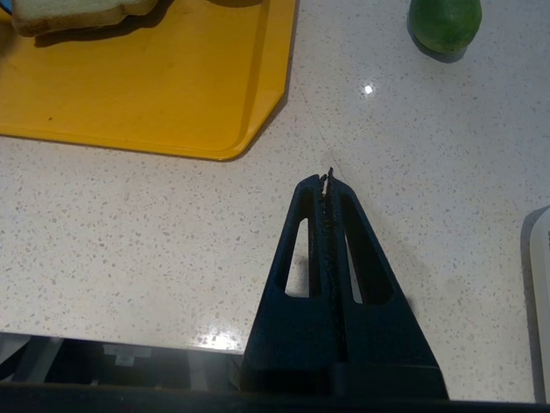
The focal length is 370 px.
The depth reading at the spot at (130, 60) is 0.38 m.
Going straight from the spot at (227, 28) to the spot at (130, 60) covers 0.11 m.
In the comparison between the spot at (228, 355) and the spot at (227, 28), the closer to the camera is the spot at (228, 355).
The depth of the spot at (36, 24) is 0.35 m.
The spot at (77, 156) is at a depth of 0.35 m.
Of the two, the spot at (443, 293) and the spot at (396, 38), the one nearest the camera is the spot at (443, 293).
